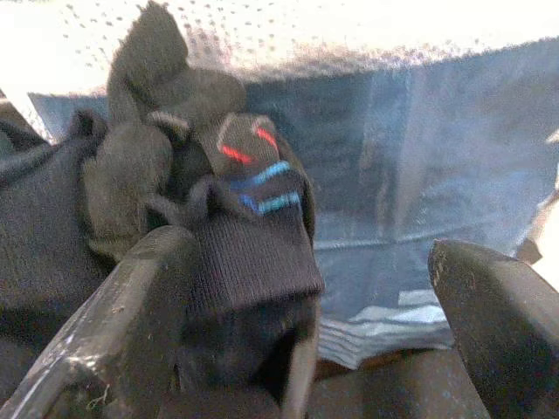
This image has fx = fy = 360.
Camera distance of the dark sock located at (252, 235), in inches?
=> 5.2 inches.
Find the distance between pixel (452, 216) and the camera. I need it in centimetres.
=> 36.9 centimetres.
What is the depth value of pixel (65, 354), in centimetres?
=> 5.5 centimetres.
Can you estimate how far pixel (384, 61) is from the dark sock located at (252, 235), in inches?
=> 6.0 inches.
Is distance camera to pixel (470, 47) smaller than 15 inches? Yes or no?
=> Yes.
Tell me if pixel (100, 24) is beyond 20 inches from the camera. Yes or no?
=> No.
